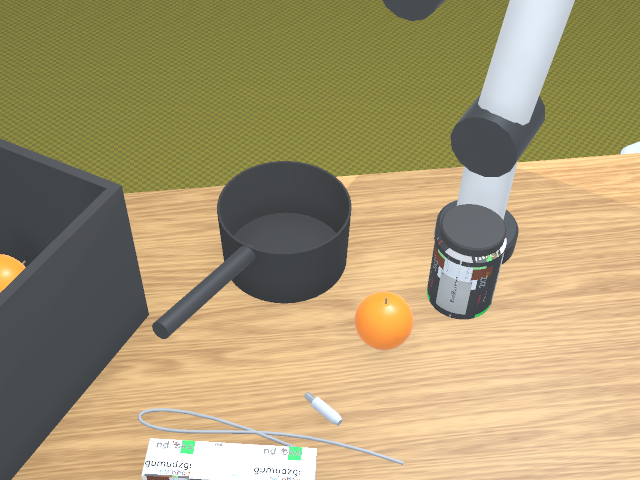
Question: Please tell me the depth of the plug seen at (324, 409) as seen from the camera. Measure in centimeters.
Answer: 94.5

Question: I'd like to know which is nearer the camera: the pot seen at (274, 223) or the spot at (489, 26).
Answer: pot seen at (274, 223)

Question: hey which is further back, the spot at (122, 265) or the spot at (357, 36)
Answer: spot at (357, 36)

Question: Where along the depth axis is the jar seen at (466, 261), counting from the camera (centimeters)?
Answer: 97.1

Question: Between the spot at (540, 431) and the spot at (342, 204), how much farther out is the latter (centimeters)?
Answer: 15.4

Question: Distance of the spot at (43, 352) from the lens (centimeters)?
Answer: 86.6

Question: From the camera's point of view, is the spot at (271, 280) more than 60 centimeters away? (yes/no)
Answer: yes

